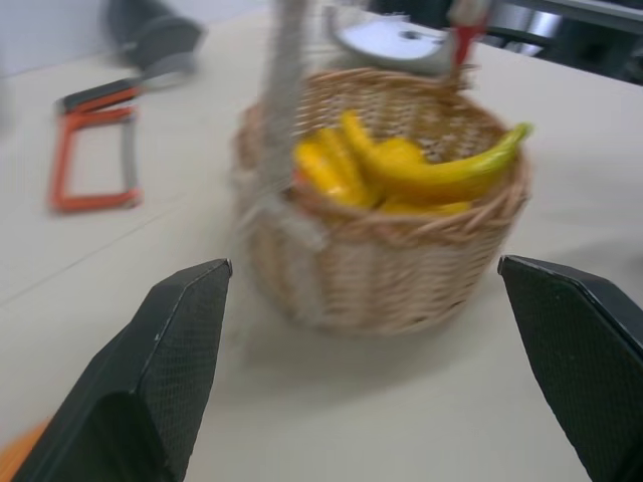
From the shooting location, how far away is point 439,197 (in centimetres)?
27.2

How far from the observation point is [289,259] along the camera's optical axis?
0.671 feet

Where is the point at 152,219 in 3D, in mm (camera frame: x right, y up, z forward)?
(-139, 19, 325)

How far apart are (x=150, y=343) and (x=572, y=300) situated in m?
0.07

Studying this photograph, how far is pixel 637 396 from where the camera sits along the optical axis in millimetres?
58

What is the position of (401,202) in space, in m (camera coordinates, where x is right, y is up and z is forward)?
(0.057, 0.029, 0.285)

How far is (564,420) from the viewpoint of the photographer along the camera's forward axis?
0.08 meters

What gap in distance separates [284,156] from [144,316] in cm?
12.1

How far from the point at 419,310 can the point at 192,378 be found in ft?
0.55

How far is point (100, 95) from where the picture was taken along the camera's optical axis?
1.501 ft

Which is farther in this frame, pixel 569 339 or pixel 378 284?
pixel 378 284

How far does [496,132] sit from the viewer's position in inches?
11.47

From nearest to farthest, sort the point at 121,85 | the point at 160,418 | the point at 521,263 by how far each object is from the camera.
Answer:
1. the point at 160,418
2. the point at 521,263
3. the point at 121,85

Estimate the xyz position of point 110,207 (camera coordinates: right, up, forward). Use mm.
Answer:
(-178, 30, 332)

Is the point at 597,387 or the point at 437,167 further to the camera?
the point at 437,167

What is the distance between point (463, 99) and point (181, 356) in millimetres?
302

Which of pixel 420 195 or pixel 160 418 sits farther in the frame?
pixel 420 195

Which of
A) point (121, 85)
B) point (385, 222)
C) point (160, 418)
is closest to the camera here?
point (160, 418)

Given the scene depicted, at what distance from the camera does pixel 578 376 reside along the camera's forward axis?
71mm

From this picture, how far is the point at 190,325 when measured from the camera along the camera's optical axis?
0.242ft

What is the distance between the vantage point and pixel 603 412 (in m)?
0.07

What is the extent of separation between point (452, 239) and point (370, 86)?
0.631 ft

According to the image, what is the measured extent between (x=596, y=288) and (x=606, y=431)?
0.079 ft
